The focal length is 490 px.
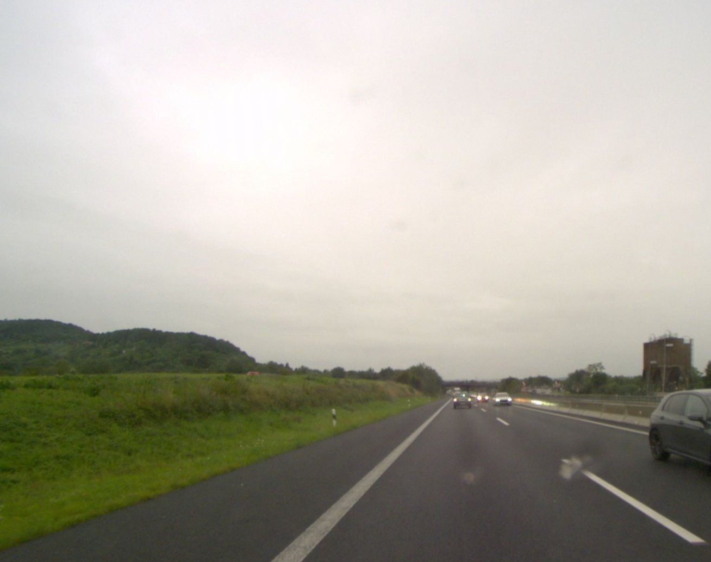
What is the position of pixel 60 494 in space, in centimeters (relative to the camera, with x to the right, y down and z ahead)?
(-527, 392, 963)

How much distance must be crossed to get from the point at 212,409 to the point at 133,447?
6912 mm

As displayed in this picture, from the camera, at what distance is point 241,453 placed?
46.8ft

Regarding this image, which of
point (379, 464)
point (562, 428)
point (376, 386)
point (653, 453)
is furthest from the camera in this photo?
point (376, 386)

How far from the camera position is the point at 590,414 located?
79.0 feet

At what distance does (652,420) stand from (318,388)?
105 feet

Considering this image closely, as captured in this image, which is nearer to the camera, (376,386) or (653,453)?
(653,453)

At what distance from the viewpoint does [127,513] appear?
25.3ft

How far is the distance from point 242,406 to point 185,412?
499 centimetres

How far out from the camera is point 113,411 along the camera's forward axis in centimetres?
1585

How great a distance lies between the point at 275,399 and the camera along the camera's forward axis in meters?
27.5

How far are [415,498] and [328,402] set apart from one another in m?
30.2

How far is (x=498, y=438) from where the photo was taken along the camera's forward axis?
1585 cm

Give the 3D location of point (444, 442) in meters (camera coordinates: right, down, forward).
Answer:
(2.89, 5.11, 15.17)

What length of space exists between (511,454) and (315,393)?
25.3 meters

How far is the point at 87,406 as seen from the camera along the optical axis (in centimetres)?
1670

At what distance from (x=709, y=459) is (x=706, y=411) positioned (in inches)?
95.1

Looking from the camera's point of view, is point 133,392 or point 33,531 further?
point 133,392

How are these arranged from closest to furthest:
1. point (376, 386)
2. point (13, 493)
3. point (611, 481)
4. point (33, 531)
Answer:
point (33, 531)
point (611, 481)
point (13, 493)
point (376, 386)

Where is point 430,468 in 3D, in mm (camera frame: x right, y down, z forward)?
(1604, 3943, 9983)

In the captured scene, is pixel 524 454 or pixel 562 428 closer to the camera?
pixel 524 454

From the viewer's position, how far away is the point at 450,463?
10.5m

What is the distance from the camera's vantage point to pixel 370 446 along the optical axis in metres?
15.4
